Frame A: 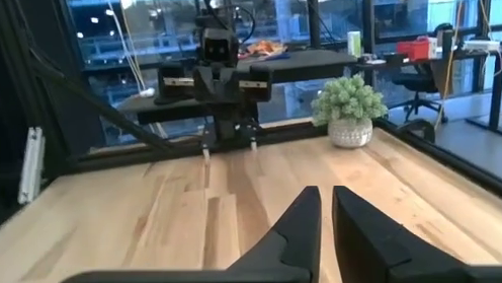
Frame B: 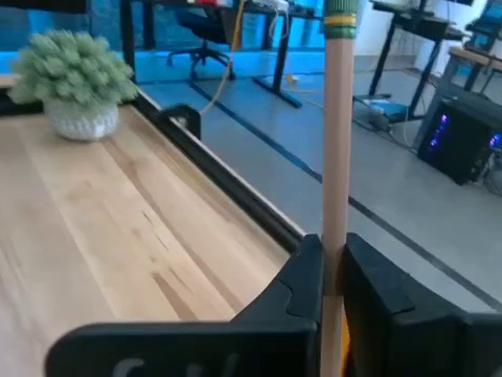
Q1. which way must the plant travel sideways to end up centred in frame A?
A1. left

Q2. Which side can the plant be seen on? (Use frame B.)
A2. left

